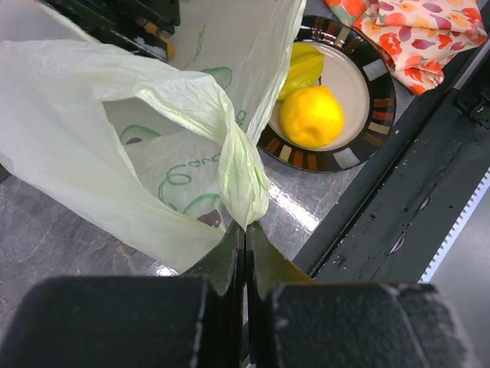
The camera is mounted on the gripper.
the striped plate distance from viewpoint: 42.0 cm.
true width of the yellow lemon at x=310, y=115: 7.0 cm.
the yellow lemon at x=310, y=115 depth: 33.9 cm.
